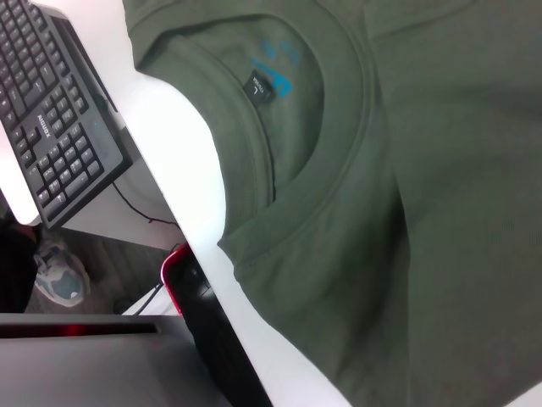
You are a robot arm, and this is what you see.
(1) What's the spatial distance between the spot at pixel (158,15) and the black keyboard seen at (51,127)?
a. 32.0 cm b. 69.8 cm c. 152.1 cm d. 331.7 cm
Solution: a. 32.0 cm
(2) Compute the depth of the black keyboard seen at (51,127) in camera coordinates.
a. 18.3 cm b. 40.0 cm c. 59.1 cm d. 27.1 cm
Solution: c. 59.1 cm
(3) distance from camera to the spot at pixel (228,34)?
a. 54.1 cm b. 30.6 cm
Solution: b. 30.6 cm
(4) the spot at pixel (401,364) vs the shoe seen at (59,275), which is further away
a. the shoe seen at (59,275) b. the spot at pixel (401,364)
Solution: a. the shoe seen at (59,275)
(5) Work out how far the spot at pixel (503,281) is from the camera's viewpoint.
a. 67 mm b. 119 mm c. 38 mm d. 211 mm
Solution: d. 211 mm
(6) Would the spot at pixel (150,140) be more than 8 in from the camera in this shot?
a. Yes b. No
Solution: a. Yes
